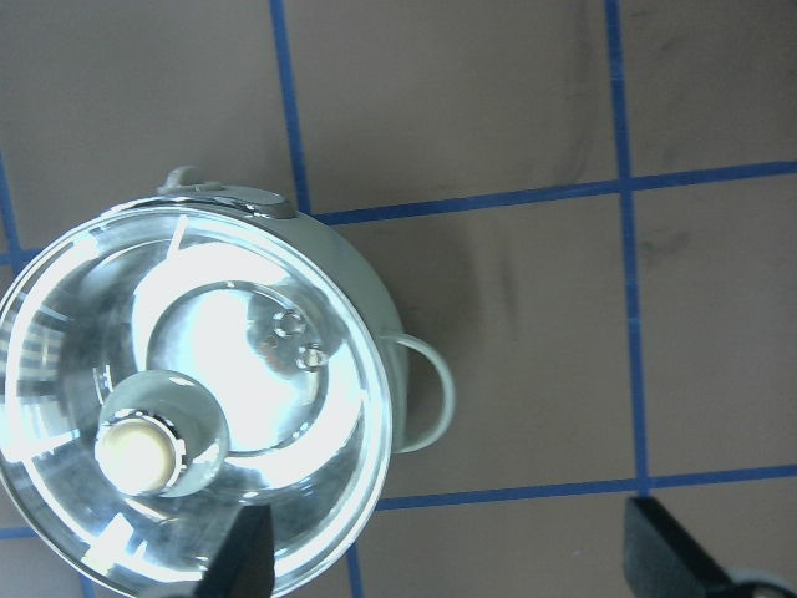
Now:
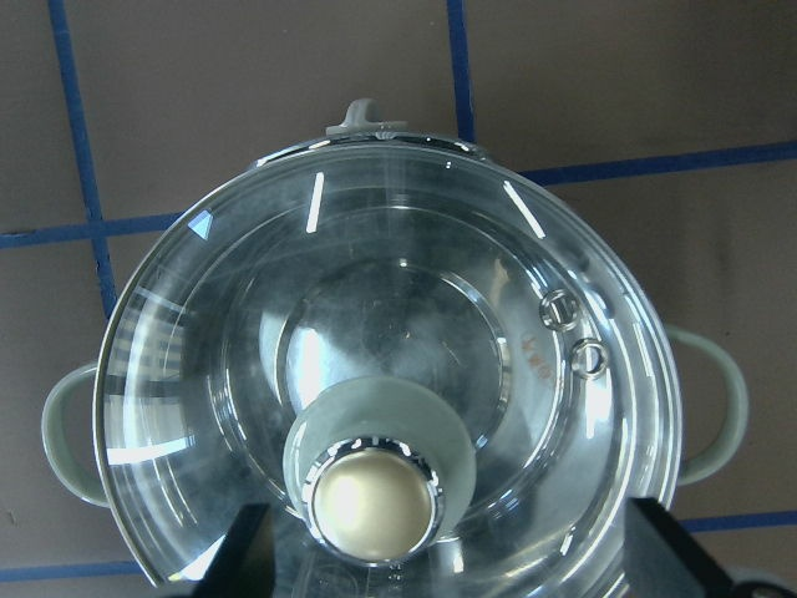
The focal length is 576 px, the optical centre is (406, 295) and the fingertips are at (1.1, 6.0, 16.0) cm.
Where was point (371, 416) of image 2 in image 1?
[154, 396]
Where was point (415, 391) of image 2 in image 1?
[195, 381]
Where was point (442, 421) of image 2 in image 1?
[211, 403]
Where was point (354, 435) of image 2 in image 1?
[137, 407]
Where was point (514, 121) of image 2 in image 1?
[337, 172]
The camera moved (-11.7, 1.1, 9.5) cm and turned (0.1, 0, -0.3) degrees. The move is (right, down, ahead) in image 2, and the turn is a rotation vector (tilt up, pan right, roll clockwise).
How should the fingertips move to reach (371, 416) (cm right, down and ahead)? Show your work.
Match in image 1: (154, 396)
Lens distortion: small
Corrected for the turn = (154, 396) rotated by (-0.1, 0, 0.3) degrees = (153, 396)
Shift in x = 153 - 371 = -218 px
Pixels from centre = 153 - 406 = -253 px
Depth = (focal length × move right - pixels from centre × move ahead) / shift = (576 × (-11.7) - (-253) × 9.5) / (-218) = (-6739.2 - (-2403.5)) / (-218) = -4335.7 / (-218) = 19.9 cm
Right of the camera = (x - centre x) × depth / focal length = (371 - 406) × 19.9 / 576 = -1.2 cm
Down from the camera = (y - centre y) × depth / focal length = (416 - 295) × 19.9 / 576 = 4.2 cm
From the fingertips = (right, down, depth) - fingertips = (-1.2, 4.2, 19.9) - (1.1, 6.0, 16.0) = (-2.3, -1.8, 3.9) cm
Would closing now pinch that exact spot? no
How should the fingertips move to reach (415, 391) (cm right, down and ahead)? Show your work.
Match in image 1: (195, 381)
Lens distortion: small
Corrected for the turn = (195, 381) rotated by (-0.1, 0, 0.3) degrees = (194, 381)
Shift in x = 194 - 415 = -221 px
Pixels from centre = 194 - 406 = -212 px
Depth = (focal length × move right - pixels from centre × move ahead) / shift = (576 × (-11.7) - (-212) × 9.5) / (-221) = (-6739.2 - (-2014)) / (-221) = -4725.2 / (-221) = 21.4 cm
Right of the camera = (x - centre x) × depth / focal length = (415 - 406) × 21.4 / 576 = 0.3 cm
Down from the camera = (y - centre y) × depth / focal length = (391 - 295) × 21.4 / 576 = 3.6 cm
From the fingertips = (right, down, depth) - fingertips = (0.3, 3.6, 21.4) - (1.1, 6.0, 16.0) = (-0.8, -2.4, 5.4) cm
Would closing now pinch that exact spot? no
